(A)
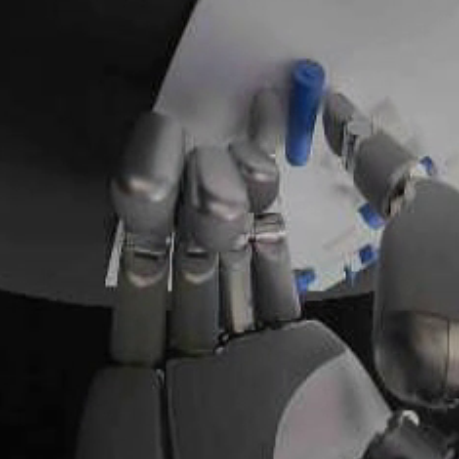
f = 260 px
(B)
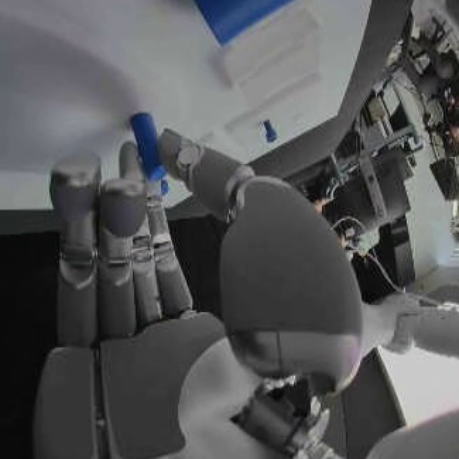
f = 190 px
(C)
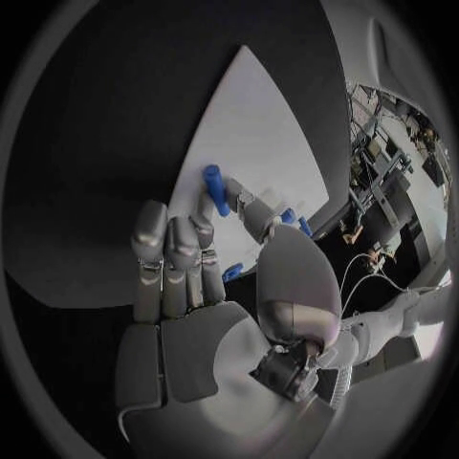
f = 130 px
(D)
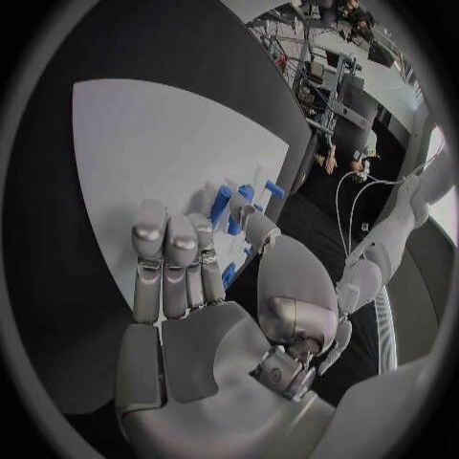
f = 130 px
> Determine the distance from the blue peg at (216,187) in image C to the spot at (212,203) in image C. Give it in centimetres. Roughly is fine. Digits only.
2
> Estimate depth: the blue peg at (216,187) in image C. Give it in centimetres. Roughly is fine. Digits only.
11
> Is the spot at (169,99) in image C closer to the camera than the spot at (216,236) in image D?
Yes.
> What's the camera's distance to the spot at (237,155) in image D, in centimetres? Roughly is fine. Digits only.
15
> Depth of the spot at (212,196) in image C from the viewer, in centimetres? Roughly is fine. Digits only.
12
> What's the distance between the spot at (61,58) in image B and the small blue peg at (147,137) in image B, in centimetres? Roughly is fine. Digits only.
7
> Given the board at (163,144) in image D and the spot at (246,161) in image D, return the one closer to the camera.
board at (163,144) in image D
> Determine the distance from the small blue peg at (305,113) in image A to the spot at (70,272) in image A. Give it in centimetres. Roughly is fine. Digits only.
32
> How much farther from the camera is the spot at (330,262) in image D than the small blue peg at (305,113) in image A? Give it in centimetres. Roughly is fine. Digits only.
113
